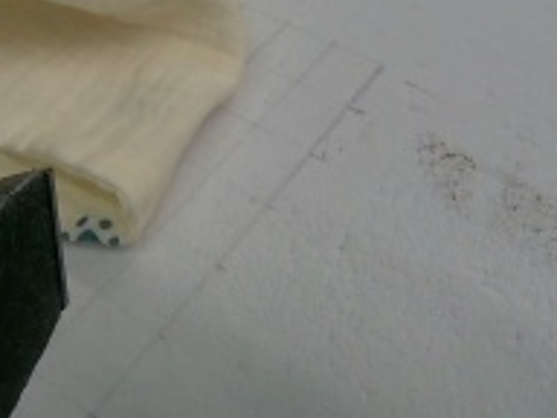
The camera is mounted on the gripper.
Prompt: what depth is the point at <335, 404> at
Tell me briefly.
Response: Roughly 14.7 cm.

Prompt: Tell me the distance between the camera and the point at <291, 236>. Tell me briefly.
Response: The camera is 17.3 cm from the point at <291, 236>.

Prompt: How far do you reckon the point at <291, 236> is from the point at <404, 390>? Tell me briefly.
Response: I'd say 4.9 cm.

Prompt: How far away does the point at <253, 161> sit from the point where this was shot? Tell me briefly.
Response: About 18.8 cm.

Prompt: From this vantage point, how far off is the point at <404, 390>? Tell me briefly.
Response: Roughly 15.0 cm from the viewpoint.

